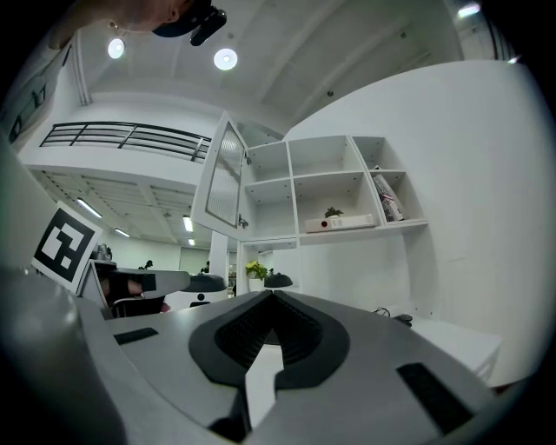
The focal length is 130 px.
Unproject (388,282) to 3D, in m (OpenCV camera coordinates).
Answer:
(0.761, 0.367, 0.684)

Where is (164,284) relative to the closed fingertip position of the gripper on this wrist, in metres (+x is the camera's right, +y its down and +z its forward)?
(-0.114, 0.009, 0.005)

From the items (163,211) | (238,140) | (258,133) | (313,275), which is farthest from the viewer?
(258,133)

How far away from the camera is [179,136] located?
1.78 m

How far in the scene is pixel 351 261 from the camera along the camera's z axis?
94.3cm

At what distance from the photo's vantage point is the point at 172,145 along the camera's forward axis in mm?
1719

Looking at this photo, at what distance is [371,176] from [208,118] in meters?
3.37

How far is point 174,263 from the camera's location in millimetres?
4126

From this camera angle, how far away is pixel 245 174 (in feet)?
2.44

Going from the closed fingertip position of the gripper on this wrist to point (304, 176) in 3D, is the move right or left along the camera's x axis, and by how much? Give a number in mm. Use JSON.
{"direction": "right", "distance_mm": 157}

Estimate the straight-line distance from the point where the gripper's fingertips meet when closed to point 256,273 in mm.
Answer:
533

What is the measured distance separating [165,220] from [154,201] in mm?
933

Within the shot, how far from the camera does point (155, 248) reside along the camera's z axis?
3.84 metres

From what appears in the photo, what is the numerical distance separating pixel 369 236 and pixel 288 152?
2.114 feet

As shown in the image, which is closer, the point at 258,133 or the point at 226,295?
the point at 226,295

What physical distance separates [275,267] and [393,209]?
1638 millimetres

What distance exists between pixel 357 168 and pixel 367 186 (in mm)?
142

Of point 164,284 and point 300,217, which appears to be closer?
point 164,284

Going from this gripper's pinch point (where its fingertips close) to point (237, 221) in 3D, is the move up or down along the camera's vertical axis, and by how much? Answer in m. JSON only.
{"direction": "up", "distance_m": 0.083}

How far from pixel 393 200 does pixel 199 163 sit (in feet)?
7.71

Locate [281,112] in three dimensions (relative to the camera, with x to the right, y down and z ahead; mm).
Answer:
(209, -3879, 3585)

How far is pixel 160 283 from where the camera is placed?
0.352 ft

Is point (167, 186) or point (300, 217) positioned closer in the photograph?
point (300, 217)

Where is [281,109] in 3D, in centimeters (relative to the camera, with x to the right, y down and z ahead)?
(20.6, -392.7, 347.2)

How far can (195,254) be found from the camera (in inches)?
175.84

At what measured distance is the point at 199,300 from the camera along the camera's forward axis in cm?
78.8

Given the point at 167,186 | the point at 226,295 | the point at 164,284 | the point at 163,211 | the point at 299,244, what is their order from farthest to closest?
the point at 163,211 > the point at 167,186 > the point at 226,295 > the point at 299,244 > the point at 164,284
